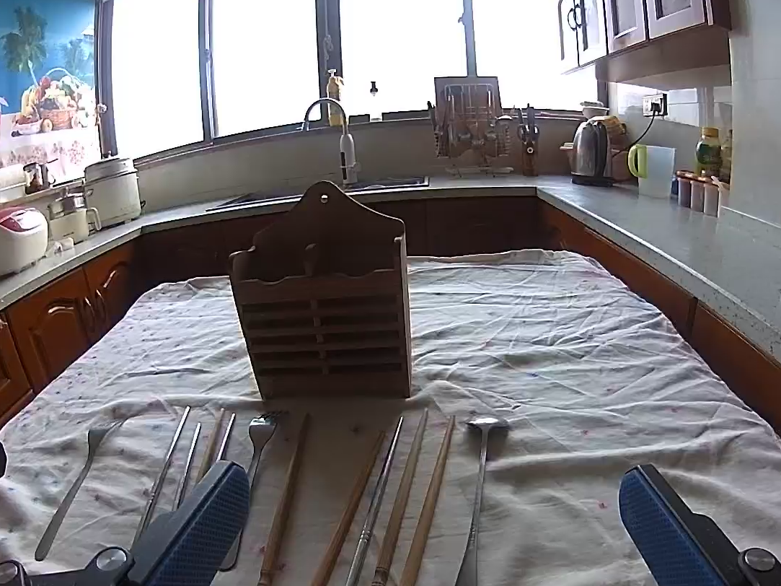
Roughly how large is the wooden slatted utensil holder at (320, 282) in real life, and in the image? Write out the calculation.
True size: about 19.0 cm
Edge pixels: (317, 183), (322, 394)
Size in pixels = sqrt((322 - 317)^2 + (394 - 183)^2) = 211 px
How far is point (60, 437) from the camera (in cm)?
32.2
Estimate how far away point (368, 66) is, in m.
1.793
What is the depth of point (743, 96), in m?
0.662
